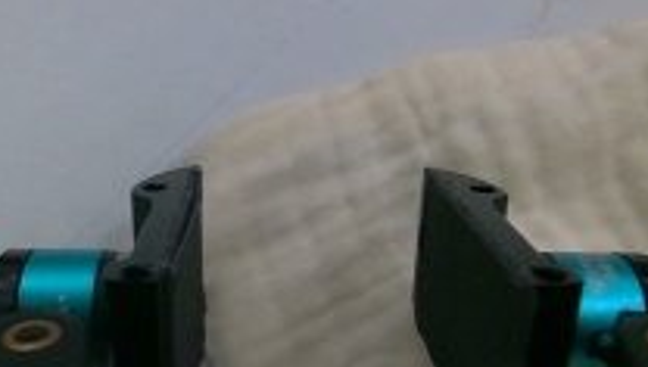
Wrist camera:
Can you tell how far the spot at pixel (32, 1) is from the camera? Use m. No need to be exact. 0.14m
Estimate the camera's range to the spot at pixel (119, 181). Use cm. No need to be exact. 12cm
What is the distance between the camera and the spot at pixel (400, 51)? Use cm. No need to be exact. 14cm
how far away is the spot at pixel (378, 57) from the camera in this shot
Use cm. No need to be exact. 14cm
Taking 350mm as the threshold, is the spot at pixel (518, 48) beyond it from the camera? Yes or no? No
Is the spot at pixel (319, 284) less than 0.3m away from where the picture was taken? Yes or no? Yes
